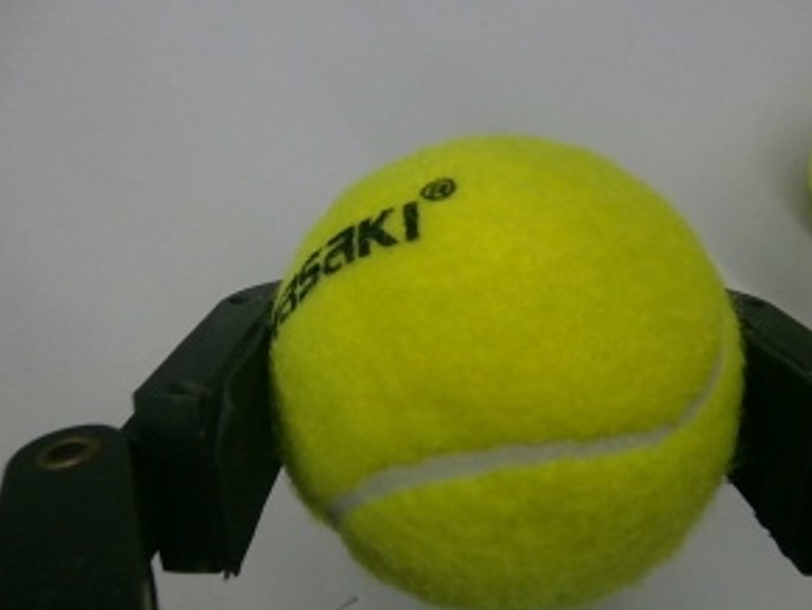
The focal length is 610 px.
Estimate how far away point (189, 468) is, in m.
0.07
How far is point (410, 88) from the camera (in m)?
0.20
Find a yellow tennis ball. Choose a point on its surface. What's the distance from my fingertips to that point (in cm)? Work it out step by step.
Where the fingertips would meet: at (486, 323), depth ≈ 11.2 cm
Yellow tennis ball: at (508, 342), depth ≈ 6.3 cm
Forward = object depth − fingertip depth = 6.3 − 11.2 = -4.9 cm
Right of the fingertips ≈ -0.2 cm
Down from the fingertips ≈ -0.1 cm
Distance = √(forward² + right² + down²) = √((-4.9)² + (-0.2)² + (-0.1)²) = 4.9 cm
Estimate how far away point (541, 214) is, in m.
0.07
